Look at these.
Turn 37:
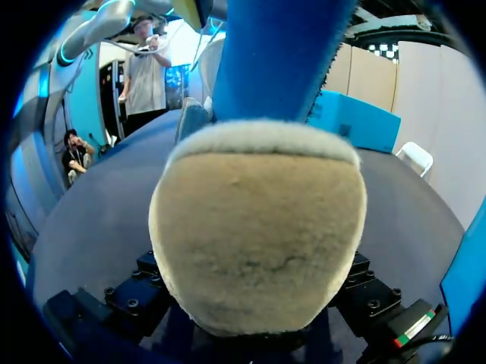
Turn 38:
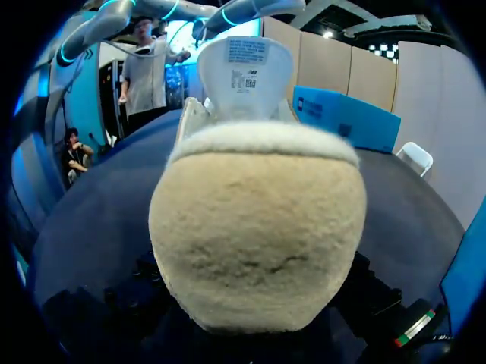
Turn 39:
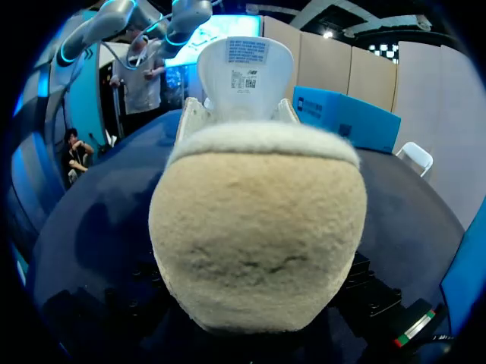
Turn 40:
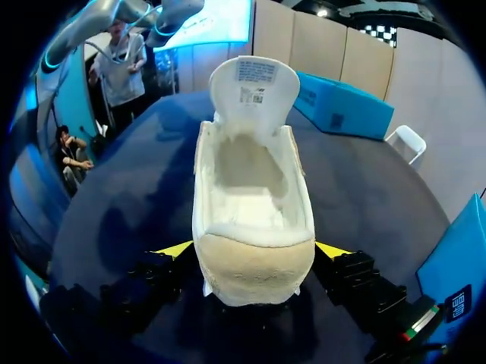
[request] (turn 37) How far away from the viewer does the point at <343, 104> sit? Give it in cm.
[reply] 31.7
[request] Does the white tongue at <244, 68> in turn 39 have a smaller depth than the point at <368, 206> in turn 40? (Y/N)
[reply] Y
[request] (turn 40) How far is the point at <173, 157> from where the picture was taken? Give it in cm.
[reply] 28.5
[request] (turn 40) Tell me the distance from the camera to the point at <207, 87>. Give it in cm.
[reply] 170.2
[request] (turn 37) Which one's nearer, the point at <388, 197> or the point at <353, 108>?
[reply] point at <388, 197>
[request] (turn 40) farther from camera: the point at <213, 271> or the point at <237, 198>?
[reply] point at <237, 198>
